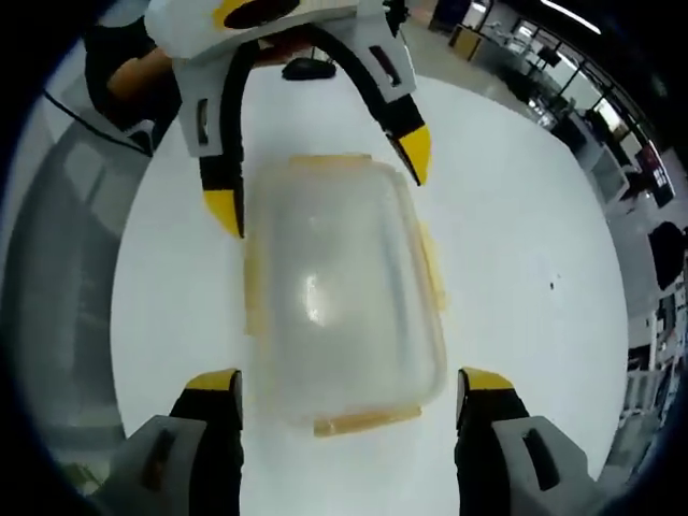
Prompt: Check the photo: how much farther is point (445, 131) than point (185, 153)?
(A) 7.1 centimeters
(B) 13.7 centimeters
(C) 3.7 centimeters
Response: (A) 7.1 centimeters

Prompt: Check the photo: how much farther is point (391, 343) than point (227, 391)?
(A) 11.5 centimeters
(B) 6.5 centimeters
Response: (A) 11.5 centimeters

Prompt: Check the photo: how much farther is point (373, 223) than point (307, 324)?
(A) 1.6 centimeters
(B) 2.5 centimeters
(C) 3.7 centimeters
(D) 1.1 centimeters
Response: (C) 3.7 centimeters

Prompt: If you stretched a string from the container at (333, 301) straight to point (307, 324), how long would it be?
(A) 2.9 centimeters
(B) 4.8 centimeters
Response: (A) 2.9 centimeters

